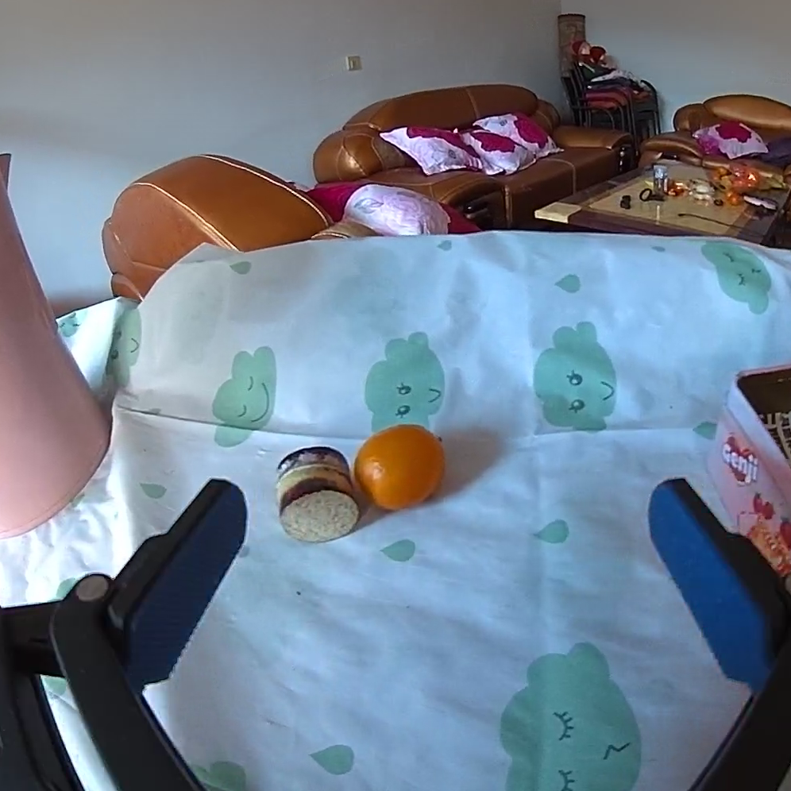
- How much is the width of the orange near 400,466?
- Approximately 1.5 inches
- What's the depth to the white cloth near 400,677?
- Approximately 5.4 inches
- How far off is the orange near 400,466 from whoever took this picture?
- Approximately 7.7 inches
